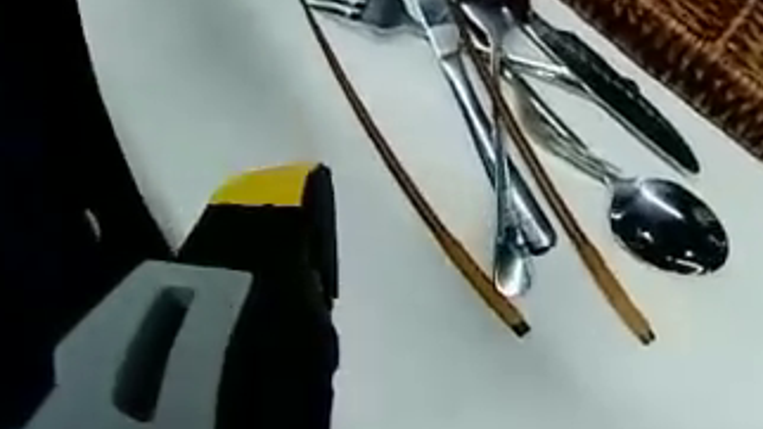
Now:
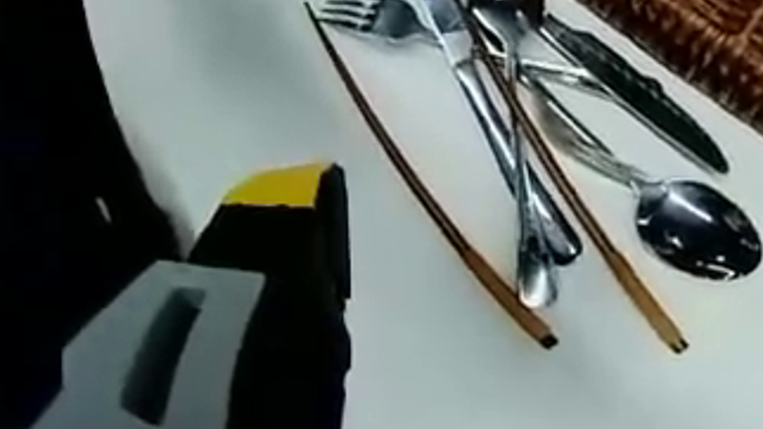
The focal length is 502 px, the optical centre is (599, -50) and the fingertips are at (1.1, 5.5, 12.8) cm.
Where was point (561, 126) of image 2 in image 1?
[541, 121]
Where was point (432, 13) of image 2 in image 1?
[421, 5]
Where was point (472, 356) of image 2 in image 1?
[448, 342]
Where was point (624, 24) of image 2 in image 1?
[605, 26]
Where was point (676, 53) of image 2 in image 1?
[654, 56]
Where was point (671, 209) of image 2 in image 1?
[643, 205]
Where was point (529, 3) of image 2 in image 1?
[515, 0]
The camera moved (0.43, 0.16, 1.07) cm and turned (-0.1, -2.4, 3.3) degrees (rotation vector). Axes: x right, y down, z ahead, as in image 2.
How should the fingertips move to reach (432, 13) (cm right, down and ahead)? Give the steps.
Match in image 1: (421, 5)
Lens distortion: too large to triangulate
Depth ≈ 26.4 cm
Right of the camera ≈ -9.2 cm
Down from the camera ≈ 3.4 cm
Offset = (right, down, depth) − fingertips = (-9.2, 3.4, 26.4) − (1.1, 5.5, 12.8) = (-10.3, -2.1, 13.6) cm
Is that point where the fingertips would close? no
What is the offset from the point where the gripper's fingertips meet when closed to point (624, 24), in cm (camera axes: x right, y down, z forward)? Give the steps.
Match in image 1: (605, 26)
Lens distortion: small
Corrected for the turn = (605, 26) rotated by (0.1, 2.4, -3.3) degrees = (630, 24)
Shift in x = 630 − 624 = 6 px, too small to triangulate
Depth ≈ 26.8 cm
Right of the camera = (x − centre x) × depth ÷ focal length = (624 − 599) × 26.8 ÷ 502 = 1.3 cm
Down from the camera = (y − centre y) × depth ÷ focal length = (24 − (-50)) × 26.8 ÷ 502 = 4.0 cm
Offset = (right, down, depth) − fingertips = (1.3, 4.0, 26.8) − (1.1, 5.5, 12.8) = (0.2, -1.5, 14.0) cm
Is that point where the fingertips would close? no
